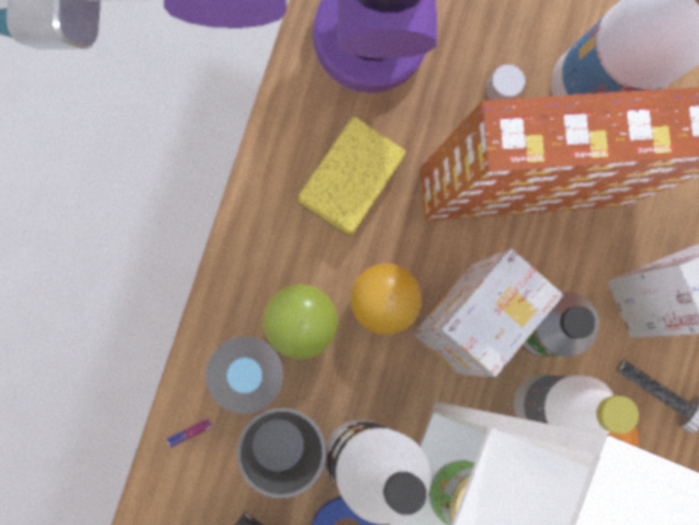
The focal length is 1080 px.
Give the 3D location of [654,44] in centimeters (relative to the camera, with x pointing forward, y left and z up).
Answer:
(90.1, -25.5, 18.2)

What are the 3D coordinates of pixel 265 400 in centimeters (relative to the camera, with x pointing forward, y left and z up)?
(97.5, 7.5, -12.3)

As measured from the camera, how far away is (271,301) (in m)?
1.048

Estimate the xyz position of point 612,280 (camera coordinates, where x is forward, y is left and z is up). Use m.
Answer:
(1.113, -0.270, -0.019)

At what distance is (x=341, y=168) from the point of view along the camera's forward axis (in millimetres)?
1075

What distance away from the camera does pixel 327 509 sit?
106.0 cm

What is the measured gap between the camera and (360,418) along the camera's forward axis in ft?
3.576

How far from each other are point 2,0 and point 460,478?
1.946 ft

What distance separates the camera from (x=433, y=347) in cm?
106.9

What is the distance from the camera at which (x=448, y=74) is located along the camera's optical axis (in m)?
1.132

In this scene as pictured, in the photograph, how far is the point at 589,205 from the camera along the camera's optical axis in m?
1.097

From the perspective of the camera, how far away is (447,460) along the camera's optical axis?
108.3cm

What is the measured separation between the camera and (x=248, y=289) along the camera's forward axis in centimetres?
109.1

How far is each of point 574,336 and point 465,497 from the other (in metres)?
0.228
